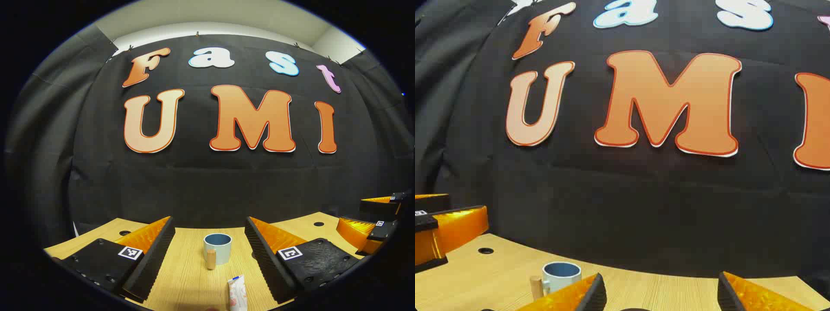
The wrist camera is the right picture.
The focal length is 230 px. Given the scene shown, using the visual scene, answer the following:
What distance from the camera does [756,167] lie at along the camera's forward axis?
1.476 feet

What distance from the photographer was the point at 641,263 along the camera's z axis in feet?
1.801

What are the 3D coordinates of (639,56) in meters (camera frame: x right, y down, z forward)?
(0.033, -0.307, 0.548)

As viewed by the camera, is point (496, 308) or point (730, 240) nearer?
point (496, 308)

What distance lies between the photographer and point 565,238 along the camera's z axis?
0.628m

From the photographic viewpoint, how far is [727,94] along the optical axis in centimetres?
47.0

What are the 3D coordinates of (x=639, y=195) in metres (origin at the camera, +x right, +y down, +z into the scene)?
(0.041, 0.113, 0.548)

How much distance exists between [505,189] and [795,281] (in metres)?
1.005

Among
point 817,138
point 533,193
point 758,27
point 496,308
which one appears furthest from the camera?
point 533,193

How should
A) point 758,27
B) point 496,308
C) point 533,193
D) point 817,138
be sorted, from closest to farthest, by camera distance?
point 496,308 → point 817,138 → point 758,27 → point 533,193

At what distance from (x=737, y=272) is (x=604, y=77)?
715 mm

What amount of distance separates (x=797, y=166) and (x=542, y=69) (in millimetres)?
828

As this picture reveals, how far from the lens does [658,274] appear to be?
53.4 cm

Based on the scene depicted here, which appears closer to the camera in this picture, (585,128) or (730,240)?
(730,240)

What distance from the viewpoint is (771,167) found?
436mm

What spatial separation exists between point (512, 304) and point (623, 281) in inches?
11.46

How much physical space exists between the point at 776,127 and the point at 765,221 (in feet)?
0.882

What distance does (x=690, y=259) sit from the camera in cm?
50.6

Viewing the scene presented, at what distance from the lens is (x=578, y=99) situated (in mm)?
607

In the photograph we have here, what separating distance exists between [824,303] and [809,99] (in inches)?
23.66

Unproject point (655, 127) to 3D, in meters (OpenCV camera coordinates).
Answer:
(0.078, -0.077, 0.526)

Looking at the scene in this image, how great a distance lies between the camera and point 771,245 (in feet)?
1.423

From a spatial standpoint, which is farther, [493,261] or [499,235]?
[499,235]
